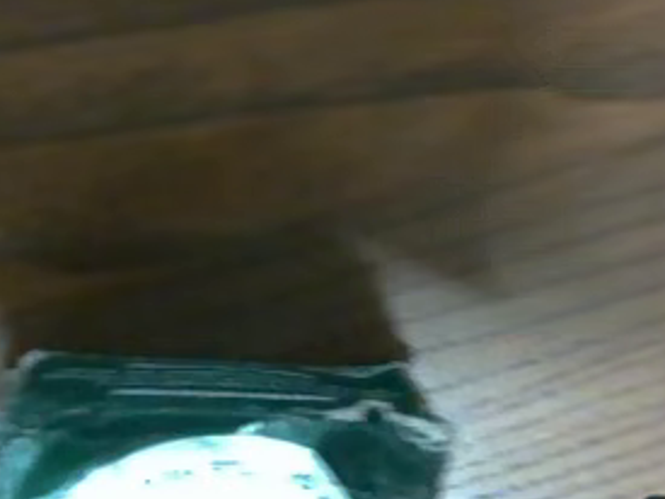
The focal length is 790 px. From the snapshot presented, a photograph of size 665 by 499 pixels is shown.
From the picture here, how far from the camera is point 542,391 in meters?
0.14

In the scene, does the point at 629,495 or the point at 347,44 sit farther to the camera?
the point at 629,495

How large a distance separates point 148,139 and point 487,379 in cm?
6.8

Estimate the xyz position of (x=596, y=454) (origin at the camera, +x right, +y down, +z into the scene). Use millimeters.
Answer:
(46, 36, 139)

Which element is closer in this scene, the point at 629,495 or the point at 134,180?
the point at 134,180

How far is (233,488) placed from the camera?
0.10 metres

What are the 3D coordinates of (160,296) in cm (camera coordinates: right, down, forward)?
(-2.7, 0.7, 12.2)

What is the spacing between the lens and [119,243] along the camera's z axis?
0.12 m

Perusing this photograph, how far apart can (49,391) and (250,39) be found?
0.193 feet

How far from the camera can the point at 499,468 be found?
0.448ft

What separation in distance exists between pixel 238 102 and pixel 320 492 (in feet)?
0.19

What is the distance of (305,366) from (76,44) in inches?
2.37

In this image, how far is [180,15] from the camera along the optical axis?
116 millimetres

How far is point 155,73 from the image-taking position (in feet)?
0.38

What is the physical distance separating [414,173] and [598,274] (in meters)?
0.04

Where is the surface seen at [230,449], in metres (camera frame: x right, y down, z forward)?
(-0.013, 0.026, 0.099)

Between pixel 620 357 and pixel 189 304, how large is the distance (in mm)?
74

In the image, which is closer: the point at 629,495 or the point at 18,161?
the point at 18,161

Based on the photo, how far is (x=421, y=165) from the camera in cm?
12.6

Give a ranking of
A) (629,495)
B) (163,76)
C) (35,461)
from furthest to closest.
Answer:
(629,495)
(163,76)
(35,461)

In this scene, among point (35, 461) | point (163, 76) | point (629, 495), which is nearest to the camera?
point (35, 461)

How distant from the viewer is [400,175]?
0.413 feet

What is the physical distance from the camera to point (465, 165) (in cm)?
12.7
